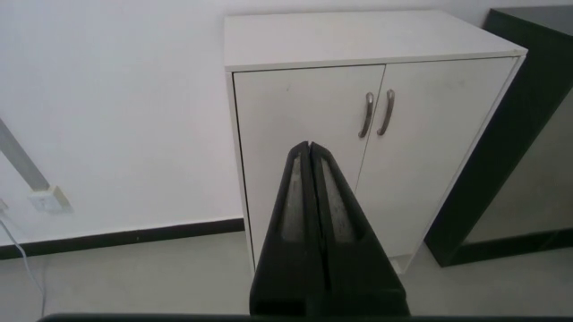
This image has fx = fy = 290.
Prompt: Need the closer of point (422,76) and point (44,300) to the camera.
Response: point (422,76)

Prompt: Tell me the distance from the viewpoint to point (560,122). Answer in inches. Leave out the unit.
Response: 21.9

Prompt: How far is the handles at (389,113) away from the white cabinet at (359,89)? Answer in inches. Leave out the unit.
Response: 2.6

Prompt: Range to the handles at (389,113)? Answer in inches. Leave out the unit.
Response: 17.8

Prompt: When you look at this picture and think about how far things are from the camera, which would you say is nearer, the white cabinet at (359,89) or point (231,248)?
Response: white cabinet at (359,89)

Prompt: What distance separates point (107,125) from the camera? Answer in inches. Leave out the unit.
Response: 26.2

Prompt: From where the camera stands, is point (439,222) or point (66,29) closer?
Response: point (66,29)

